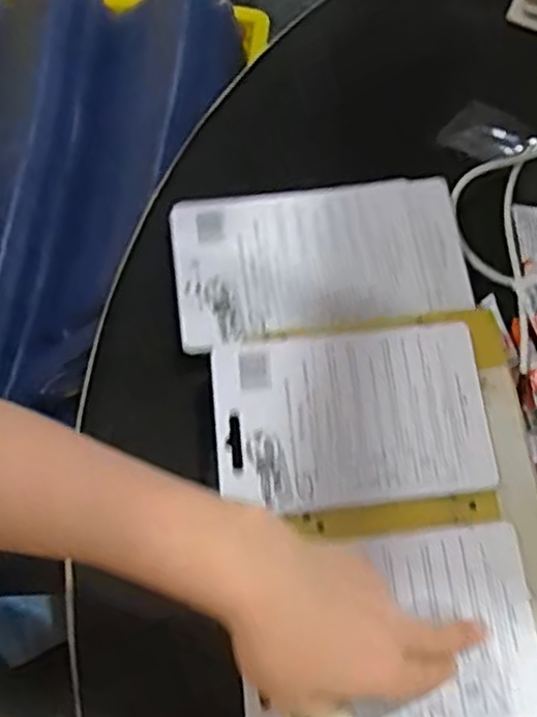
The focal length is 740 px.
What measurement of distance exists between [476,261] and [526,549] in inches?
8.19

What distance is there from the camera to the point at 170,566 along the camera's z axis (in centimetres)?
30.0

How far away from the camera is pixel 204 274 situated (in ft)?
1.692

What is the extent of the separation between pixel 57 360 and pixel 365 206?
0.269m

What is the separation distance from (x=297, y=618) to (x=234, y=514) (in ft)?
0.165

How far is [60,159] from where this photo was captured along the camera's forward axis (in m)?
0.687

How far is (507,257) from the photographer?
0.525 m

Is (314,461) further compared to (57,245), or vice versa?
(57,245)

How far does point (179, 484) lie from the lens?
1.051 feet

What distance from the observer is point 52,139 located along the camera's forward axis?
27.07 inches

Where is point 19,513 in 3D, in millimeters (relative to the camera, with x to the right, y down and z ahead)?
(-102, 65, 316)

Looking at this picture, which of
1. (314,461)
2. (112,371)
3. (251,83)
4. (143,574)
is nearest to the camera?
(143,574)

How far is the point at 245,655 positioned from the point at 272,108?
18.15 inches

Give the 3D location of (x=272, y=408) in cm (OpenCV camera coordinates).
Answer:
(0.4, 3.2, 45.5)

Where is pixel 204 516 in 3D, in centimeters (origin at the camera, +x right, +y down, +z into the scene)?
(-2.6, 6.6, 30.8)

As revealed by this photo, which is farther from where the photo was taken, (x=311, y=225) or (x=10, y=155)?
(x=10, y=155)

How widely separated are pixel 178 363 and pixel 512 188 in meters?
0.281

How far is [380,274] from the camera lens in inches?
20.02

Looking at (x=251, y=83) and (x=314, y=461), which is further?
(x=251, y=83)

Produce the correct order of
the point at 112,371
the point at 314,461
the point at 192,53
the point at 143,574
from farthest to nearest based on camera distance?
the point at 192,53 → the point at 112,371 → the point at 314,461 → the point at 143,574

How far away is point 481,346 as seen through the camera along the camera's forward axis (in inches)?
18.23

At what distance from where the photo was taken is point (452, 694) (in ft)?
1.239

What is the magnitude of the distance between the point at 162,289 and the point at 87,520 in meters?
0.241
